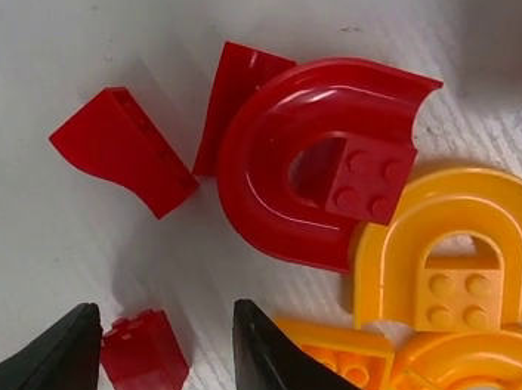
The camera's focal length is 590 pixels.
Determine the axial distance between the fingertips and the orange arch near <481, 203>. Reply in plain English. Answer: Counting only the direction the gripper points, the orange arch near <481, 203> is ahead of the jaw tips by 8 millimetres.
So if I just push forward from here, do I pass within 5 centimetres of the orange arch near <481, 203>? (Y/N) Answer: N
